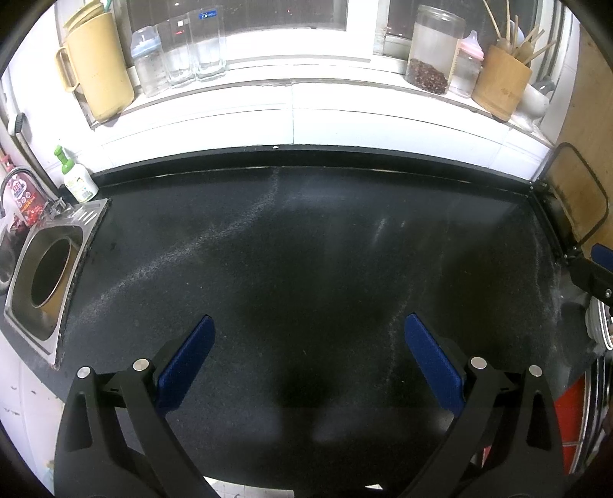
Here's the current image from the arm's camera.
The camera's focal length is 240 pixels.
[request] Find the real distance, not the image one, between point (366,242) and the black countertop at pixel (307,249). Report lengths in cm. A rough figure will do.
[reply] 9cm
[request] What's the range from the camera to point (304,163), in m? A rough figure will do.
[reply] 0.42m
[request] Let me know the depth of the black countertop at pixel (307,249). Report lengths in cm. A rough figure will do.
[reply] 33cm
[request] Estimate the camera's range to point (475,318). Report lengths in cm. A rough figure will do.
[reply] 27cm
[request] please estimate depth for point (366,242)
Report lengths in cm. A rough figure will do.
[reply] 34cm
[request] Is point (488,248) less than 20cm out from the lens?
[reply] no
